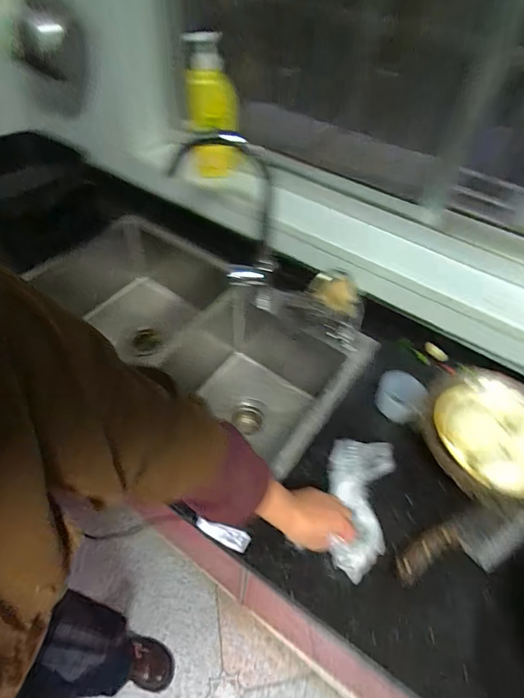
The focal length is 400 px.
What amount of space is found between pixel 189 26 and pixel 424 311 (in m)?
0.737

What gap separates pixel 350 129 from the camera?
1171mm

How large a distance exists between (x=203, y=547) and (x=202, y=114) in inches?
43.34

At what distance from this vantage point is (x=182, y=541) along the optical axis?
1119 millimetres

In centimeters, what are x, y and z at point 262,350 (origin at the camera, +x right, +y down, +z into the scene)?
(0.2, 0.3, 97.8)

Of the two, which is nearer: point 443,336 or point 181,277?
point 443,336

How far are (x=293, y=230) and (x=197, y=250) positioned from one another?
251 millimetres

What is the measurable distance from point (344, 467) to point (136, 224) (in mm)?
820

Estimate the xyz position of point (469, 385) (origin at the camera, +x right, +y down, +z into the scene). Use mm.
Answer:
(359, 62, 685)

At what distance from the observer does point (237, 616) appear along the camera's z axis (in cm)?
110.7

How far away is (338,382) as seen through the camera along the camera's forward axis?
0.772 m

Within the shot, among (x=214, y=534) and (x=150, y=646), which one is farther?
(x=150, y=646)

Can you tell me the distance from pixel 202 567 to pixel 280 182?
105.3 cm

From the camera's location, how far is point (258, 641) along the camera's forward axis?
1.082 metres

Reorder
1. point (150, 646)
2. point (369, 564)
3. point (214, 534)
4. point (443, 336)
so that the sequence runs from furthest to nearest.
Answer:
point (150, 646), point (443, 336), point (369, 564), point (214, 534)

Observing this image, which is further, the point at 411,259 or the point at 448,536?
the point at 411,259

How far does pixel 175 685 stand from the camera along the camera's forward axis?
1.019m

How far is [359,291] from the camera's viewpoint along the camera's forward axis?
83.6 centimetres

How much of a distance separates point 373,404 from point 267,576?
0.346 m

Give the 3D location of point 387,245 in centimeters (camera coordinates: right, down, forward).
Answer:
(27.5, -22.7, 86.7)

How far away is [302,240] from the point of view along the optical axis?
2.815 ft

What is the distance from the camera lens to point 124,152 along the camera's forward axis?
3.489ft

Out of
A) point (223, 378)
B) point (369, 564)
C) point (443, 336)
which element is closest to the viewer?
point (369, 564)
